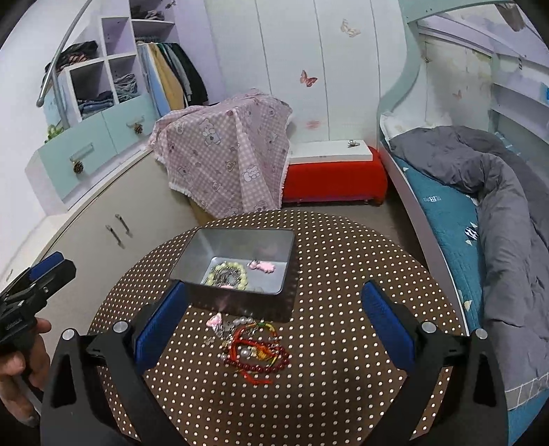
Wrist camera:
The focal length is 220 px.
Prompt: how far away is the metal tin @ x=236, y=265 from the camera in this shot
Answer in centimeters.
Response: ~31.3 centimeters

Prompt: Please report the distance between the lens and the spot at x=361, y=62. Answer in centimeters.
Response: ~108.9 centimeters

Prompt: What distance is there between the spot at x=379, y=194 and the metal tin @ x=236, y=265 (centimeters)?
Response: ~133.5 centimeters

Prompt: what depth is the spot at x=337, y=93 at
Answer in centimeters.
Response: ~128.4 centimeters

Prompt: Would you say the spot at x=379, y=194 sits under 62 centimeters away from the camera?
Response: no

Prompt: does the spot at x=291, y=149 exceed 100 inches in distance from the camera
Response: no

